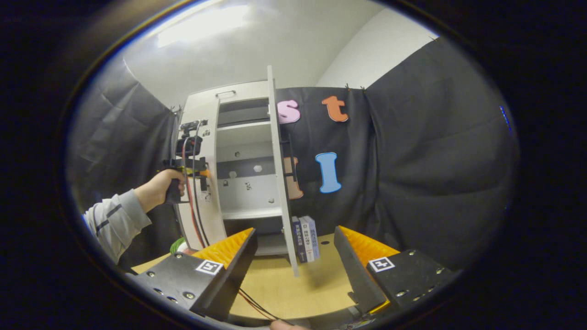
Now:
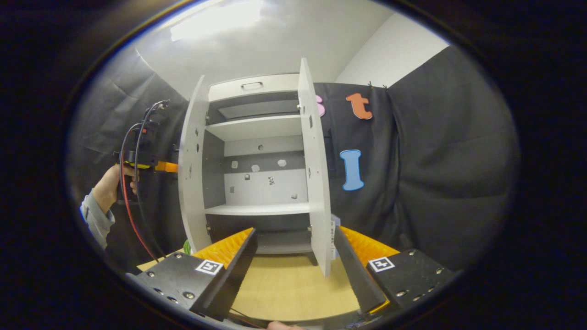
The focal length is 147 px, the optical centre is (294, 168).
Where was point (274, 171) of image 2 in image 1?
[251, 177]
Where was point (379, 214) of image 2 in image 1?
[360, 215]
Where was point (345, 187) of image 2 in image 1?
[322, 189]
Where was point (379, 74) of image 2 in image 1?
[359, 76]
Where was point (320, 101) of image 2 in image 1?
[295, 106]
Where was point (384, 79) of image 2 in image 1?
[363, 81]
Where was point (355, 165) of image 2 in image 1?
[331, 168]
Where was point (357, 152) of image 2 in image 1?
[333, 154]
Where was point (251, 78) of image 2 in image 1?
[226, 86]
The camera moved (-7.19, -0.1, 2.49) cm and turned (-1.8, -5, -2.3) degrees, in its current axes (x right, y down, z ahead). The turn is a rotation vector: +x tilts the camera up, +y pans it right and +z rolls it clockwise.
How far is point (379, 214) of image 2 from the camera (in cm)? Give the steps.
In image 1: (360, 215)
Lens distortion: too large to triangulate
Estimated depth ≈ 90.7 cm
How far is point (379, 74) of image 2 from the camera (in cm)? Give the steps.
In image 1: (359, 76)
Lens distortion: too large to triangulate
Estimated depth ≈ 104.7 cm
